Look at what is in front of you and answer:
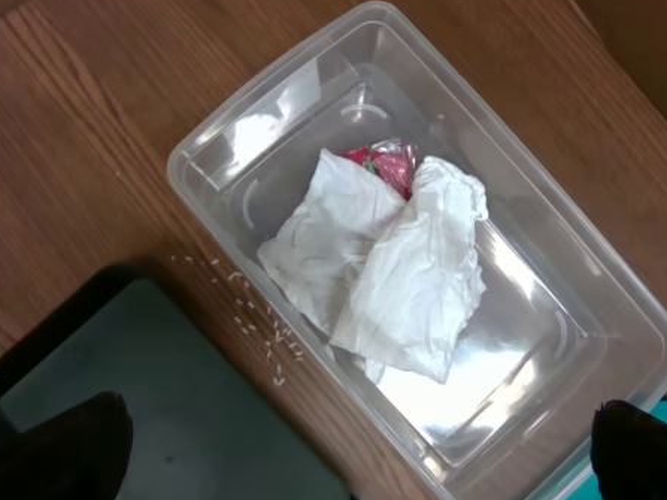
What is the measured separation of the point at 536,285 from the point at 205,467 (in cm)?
30.3

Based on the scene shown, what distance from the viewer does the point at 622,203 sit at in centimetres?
41.1

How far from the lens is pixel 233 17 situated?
1.383 ft

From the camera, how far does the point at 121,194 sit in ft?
1.322

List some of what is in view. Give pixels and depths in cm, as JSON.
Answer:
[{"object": "napkins", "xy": [399, 278], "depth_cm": 33.9}, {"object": "tub", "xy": [258, 114], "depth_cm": 33.1}]

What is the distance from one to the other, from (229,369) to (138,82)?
9.78 inches

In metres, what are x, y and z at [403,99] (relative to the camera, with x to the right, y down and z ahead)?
(0.059, -0.126, 0.401)

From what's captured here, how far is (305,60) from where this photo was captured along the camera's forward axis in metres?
0.315

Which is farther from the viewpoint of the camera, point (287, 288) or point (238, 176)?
point (238, 176)

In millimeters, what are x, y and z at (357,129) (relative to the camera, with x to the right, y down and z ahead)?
(20, -101, 406)

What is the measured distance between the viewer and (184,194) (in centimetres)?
29.8

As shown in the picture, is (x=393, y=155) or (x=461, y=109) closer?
(x=461, y=109)

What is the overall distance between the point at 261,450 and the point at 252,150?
23.2 centimetres

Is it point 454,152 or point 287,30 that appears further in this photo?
point 287,30

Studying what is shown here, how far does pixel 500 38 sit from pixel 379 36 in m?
0.149

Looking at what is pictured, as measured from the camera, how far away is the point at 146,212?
40.2 centimetres

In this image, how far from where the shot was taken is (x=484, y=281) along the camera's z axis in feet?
1.304

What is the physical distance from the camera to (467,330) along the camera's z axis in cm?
39.4
